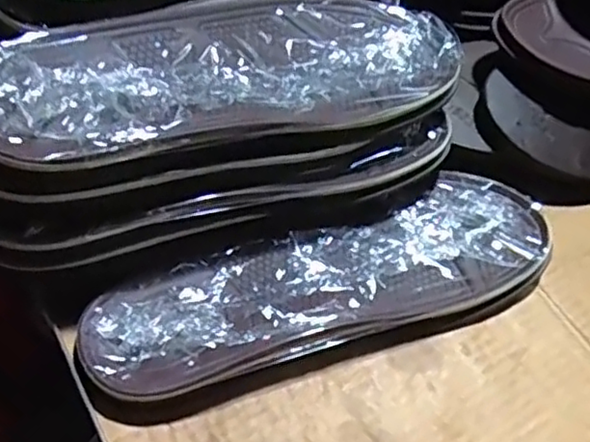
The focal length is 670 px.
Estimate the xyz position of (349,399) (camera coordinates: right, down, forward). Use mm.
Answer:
(28, 92, 346)

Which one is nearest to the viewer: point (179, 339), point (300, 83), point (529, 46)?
point (179, 339)

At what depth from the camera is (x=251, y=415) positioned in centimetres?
34.0

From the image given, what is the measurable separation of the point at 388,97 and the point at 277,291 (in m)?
0.126

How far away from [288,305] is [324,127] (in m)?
0.095

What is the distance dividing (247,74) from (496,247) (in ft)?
0.569

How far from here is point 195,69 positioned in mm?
346

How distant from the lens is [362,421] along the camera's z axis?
34.0 cm

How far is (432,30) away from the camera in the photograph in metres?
0.399

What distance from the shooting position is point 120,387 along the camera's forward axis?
1.045ft

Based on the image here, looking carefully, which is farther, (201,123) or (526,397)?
(526,397)

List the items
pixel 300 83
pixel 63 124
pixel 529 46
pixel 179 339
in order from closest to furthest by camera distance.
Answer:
pixel 63 124 < pixel 179 339 < pixel 300 83 < pixel 529 46

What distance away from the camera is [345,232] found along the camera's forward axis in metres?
0.386

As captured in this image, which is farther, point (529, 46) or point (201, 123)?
point (529, 46)

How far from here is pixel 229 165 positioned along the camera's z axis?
0.342 m

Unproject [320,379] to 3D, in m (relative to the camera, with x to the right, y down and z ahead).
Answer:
(0.013, 0.084, 0.352)

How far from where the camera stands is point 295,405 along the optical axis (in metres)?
0.343

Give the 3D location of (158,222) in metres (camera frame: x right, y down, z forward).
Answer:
(-0.070, 0.001, 0.340)

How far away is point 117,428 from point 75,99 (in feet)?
0.524

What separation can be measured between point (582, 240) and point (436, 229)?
0.101m

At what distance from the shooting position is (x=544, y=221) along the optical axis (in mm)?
396

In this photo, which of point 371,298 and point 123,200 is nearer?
point 123,200
